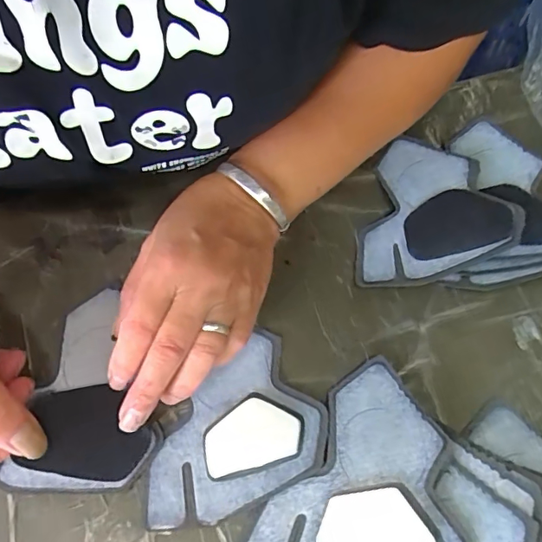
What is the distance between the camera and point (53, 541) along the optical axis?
0.257 meters

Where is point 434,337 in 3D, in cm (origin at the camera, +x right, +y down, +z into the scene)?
(10.3, 4.2, 31.1)

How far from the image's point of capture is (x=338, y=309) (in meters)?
0.317

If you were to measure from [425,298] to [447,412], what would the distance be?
7.3 centimetres

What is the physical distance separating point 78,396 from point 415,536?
0.681 ft

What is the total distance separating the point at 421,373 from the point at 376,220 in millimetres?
109

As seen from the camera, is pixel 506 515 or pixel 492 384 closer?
pixel 506 515

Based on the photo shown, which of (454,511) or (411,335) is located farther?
(411,335)

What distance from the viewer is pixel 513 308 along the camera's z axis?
31.8 cm

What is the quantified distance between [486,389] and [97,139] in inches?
10.45

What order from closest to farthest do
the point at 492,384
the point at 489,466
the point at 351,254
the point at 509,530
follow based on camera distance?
the point at 509,530, the point at 489,466, the point at 492,384, the point at 351,254

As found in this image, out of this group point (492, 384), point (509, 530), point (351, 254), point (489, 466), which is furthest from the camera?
point (351, 254)

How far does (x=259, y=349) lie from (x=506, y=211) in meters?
0.180

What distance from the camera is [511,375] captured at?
29.9 cm

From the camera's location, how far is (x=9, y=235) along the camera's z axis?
0.338 m

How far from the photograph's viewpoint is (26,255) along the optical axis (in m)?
0.331

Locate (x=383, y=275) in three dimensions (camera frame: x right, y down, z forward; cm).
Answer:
(7.2, 0.3, 31.7)

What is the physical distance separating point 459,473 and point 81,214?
0.288 metres

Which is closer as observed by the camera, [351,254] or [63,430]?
[63,430]

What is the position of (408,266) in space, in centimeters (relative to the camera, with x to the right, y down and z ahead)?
(8.9, -0.3, 31.8)

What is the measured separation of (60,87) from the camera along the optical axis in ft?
0.787

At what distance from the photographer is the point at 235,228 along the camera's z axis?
28.2 cm

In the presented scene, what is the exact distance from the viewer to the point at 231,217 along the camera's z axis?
0.284m
